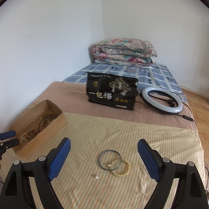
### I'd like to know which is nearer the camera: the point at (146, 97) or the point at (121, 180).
The point at (121, 180) is closest.

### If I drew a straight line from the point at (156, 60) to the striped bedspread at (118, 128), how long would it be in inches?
I get 56.0 inches.

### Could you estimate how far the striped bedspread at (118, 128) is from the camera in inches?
Close to 14.2 inches.

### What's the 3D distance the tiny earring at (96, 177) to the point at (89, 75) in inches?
Around 16.1 inches, point to point.

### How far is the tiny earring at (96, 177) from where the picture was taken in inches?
Around 8.8 inches.

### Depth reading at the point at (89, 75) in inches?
Somewhere near 17.6 inches.

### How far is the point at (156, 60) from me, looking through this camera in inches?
It's 50.5 inches away.

